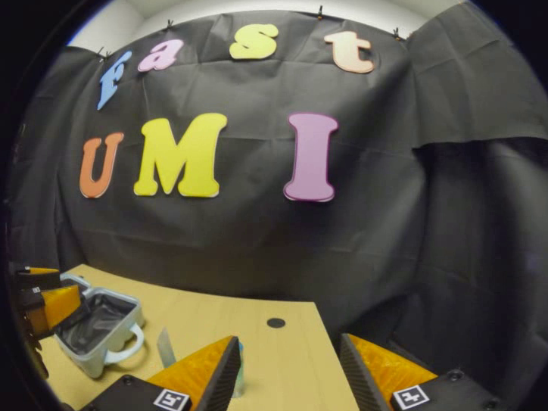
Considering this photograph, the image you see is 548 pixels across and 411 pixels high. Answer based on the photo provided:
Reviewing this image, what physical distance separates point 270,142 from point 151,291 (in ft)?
2.17

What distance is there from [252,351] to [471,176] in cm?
80.5

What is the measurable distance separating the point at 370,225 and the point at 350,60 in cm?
74.5

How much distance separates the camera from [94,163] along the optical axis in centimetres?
76.7

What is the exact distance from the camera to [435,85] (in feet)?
2.12

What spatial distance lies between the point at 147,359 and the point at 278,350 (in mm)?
291

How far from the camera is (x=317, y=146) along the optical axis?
695 mm

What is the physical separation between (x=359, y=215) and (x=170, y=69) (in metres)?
1.00

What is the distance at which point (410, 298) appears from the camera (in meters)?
0.69

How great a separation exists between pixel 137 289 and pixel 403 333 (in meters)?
0.97

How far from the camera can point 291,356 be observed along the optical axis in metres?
0.41

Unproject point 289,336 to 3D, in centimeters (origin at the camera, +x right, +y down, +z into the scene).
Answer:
(3.3, 35.1, 49.2)

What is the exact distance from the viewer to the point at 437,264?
619 mm

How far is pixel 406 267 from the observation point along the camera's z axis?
701mm

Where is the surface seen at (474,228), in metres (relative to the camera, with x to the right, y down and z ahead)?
(0.576, 0.053, 0.514)

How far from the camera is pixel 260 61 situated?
0.77 m

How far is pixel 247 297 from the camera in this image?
2.336 feet

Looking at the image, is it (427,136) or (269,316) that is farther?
(427,136)

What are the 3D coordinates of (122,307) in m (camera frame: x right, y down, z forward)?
(-0.408, 0.284, 0.482)

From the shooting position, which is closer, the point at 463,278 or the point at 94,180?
the point at 463,278
